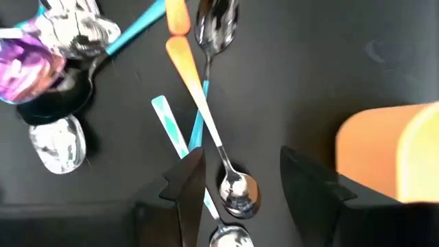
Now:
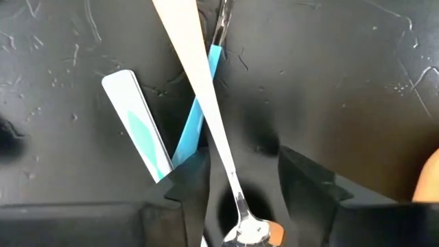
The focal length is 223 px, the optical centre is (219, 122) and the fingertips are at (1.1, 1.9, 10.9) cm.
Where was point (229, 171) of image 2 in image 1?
[218, 146]
